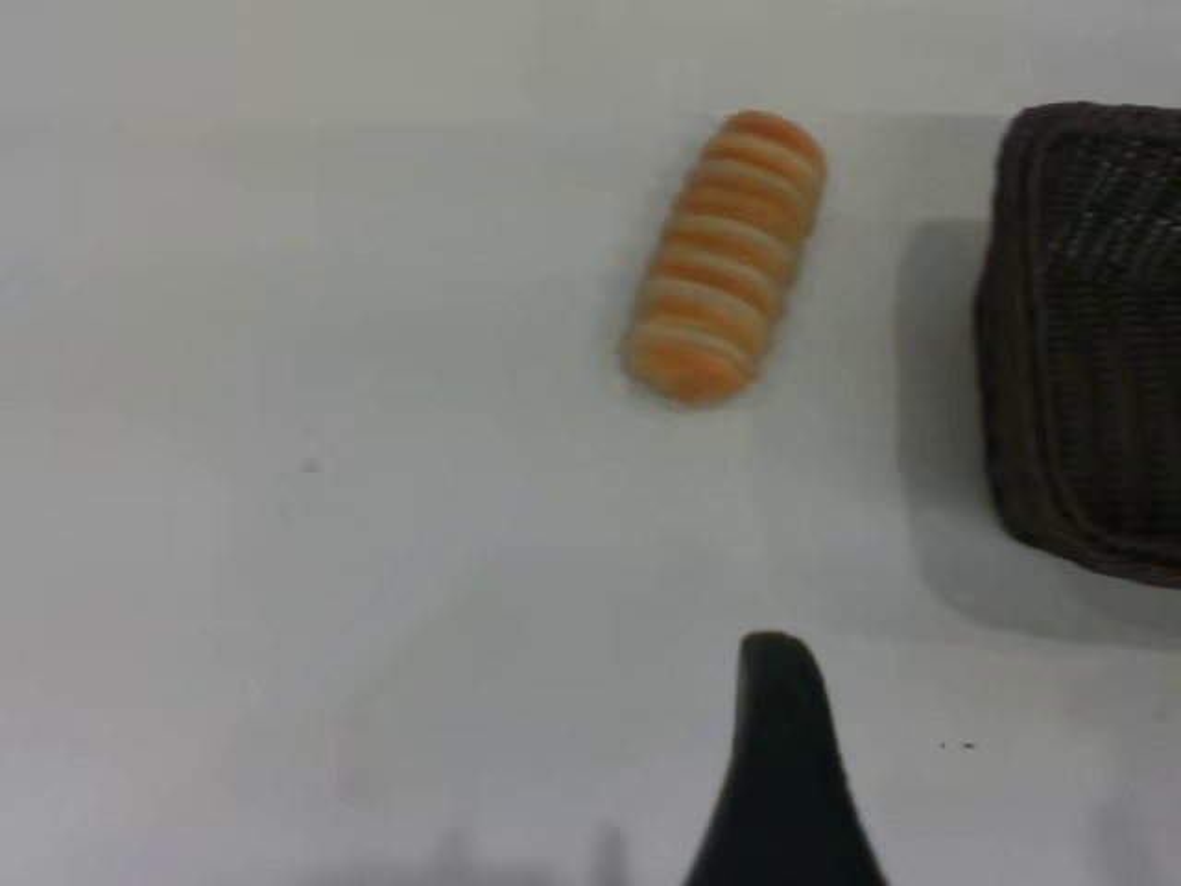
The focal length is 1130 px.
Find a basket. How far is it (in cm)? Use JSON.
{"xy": [1080, 285], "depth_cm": 54.2}
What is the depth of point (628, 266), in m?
0.536
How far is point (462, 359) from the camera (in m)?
0.514
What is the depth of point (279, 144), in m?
0.545
